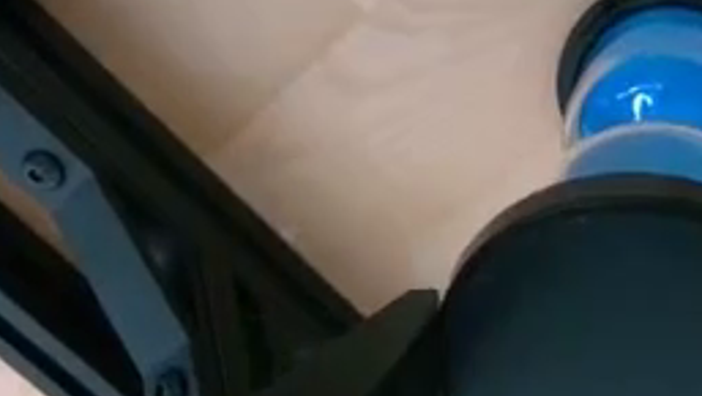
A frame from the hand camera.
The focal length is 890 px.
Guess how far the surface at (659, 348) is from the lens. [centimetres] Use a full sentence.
The surface at (659, 348) has a depth from the camera of 9.2 centimetres.

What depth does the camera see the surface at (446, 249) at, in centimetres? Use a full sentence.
The surface at (446, 249) appears at a camera distance of 21.2 centimetres.

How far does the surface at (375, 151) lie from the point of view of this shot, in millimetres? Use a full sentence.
Measured from the camera, the surface at (375, 151) is 205 millimetres away.

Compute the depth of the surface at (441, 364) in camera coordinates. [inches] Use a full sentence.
The surface at (441, 364) is at a depth of 3.9 inches.

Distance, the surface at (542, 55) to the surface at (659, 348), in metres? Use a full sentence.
Taking depth into account, the surface at (542, 55) and the surface at (659, 348) are 0.101 metres apart.

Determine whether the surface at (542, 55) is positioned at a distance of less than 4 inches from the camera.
no

